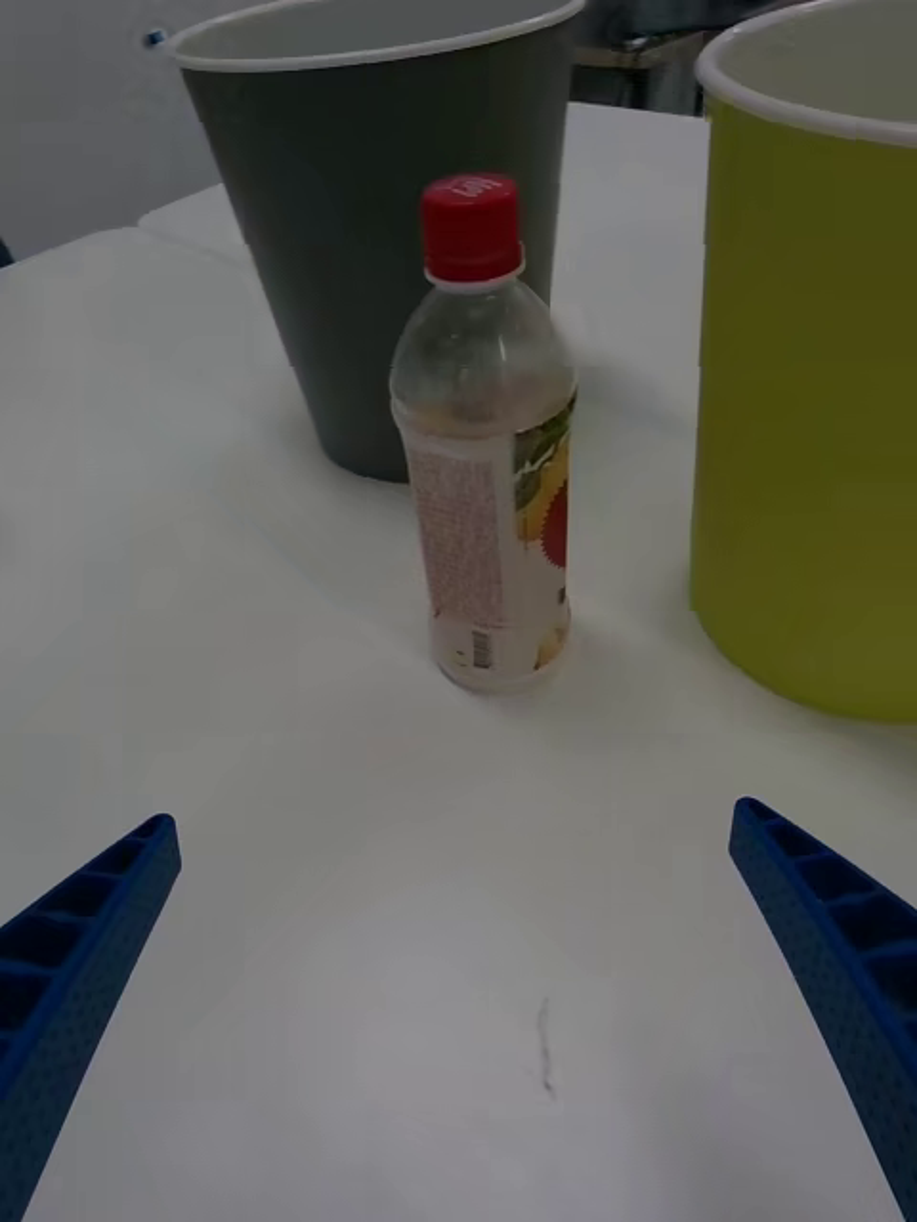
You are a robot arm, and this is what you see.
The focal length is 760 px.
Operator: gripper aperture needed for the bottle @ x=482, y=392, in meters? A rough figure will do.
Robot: 0.06 meters
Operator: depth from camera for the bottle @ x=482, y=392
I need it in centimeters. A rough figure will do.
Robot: 25 centimeters
